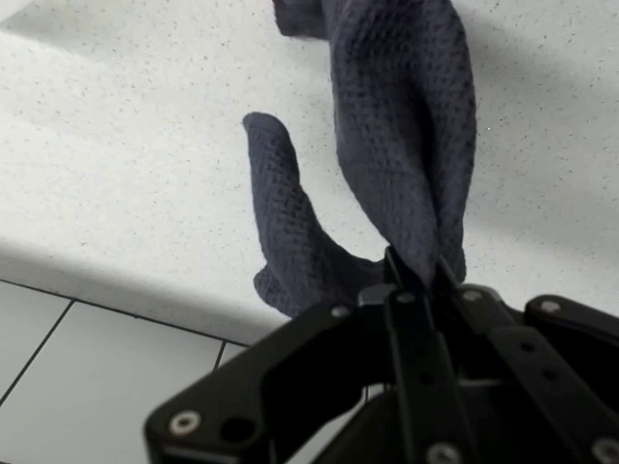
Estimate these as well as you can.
Estimate the camera's range to pixel (123,247).
Answer: Close to 56.0 centimeters.
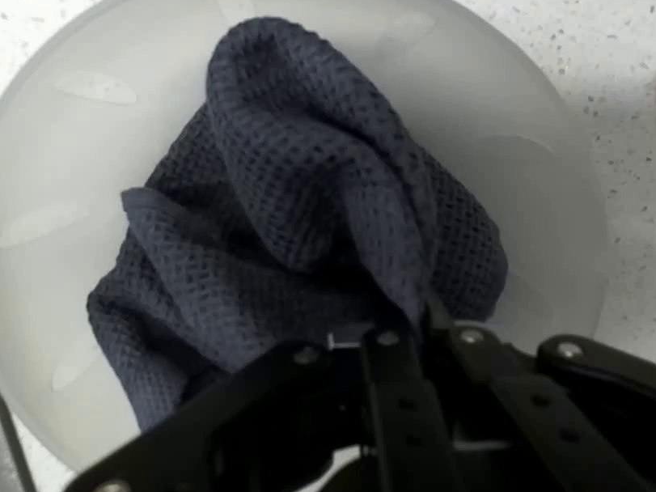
Estimate the camera's range to the grey hand towel at (285,151).
Answer: Close to 17.4 centimeters.
